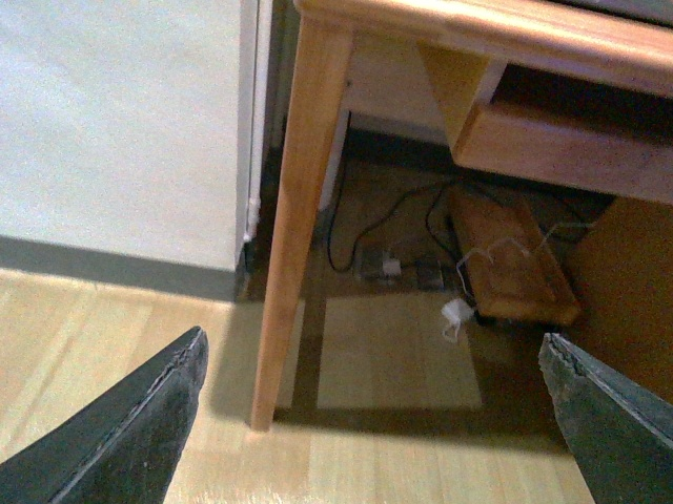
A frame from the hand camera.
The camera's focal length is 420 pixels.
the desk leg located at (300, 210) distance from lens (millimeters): 404
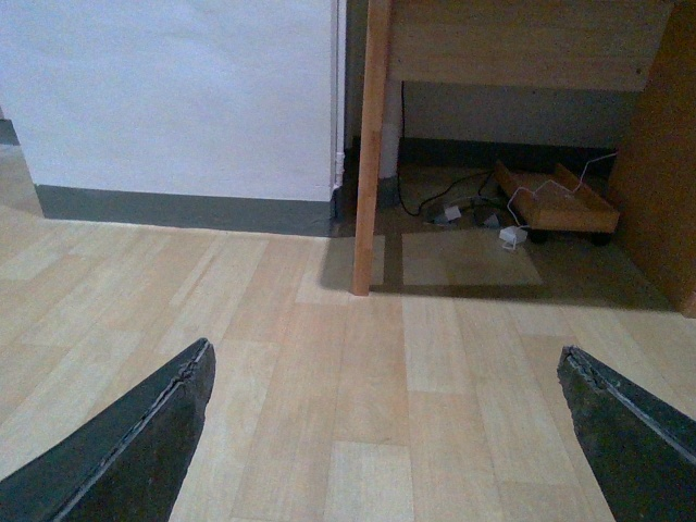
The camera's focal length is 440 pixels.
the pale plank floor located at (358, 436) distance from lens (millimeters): 689
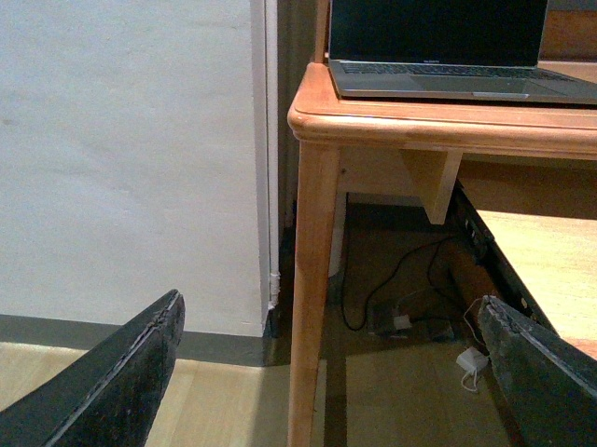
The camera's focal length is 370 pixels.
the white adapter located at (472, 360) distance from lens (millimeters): 991
